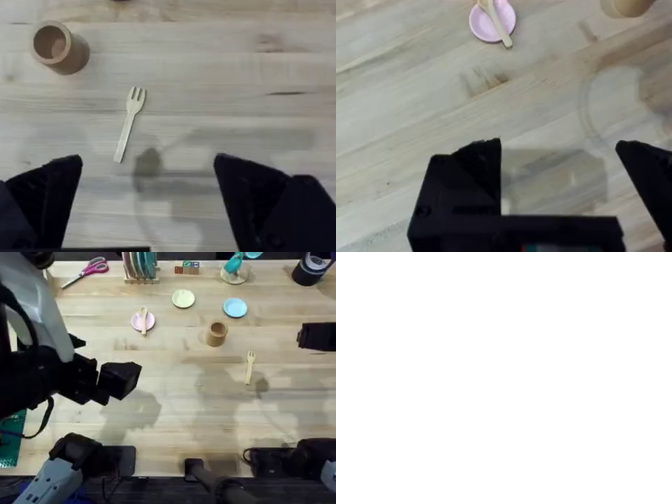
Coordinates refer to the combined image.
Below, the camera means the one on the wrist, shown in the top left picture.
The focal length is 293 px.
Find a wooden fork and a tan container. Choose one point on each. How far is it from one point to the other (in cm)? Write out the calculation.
Wooden fork: at (128, 124), depth: about 42.3 cm
Tan container: at (57, 46), depth: about 41.9 cm
Difference in the image plane: about 15.2 cm
Depth difference = 42.3 - 41.9 = 0.4 cm
Total distance = sqrt(difference in the image plane^2 + depth difference^2) = sqrt(15.2^2 + 0.4^2) = 15.2 cm
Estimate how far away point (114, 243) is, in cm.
42.3
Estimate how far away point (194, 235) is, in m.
0.413
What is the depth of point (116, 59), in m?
0.431
